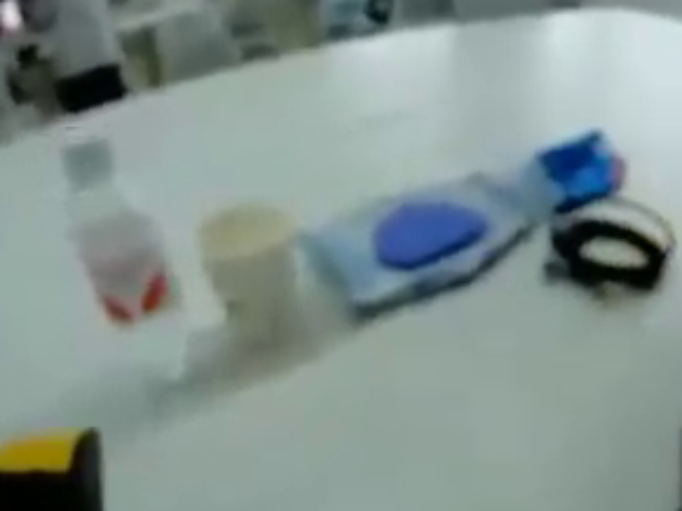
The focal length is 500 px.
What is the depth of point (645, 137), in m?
0.632
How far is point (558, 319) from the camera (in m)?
0.348
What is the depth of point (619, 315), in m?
0.345
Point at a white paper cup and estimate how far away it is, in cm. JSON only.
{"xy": [249, 237], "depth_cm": 33.1}
